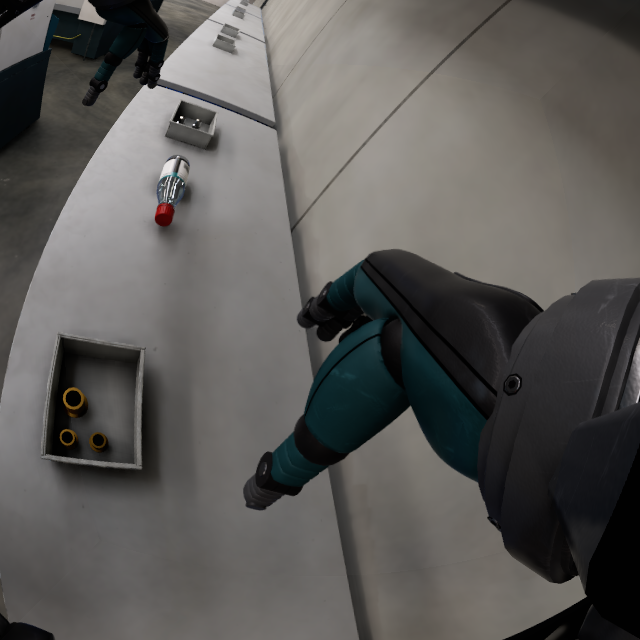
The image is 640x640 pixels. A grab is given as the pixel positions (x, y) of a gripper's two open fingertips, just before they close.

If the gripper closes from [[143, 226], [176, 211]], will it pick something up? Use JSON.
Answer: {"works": true}

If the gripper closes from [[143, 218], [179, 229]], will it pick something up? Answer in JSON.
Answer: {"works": true}

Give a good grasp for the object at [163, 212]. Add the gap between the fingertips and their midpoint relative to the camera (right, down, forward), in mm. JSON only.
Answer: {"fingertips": [[148, 215], [176, 223]], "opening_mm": 55, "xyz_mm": [-291, -186, 535]}

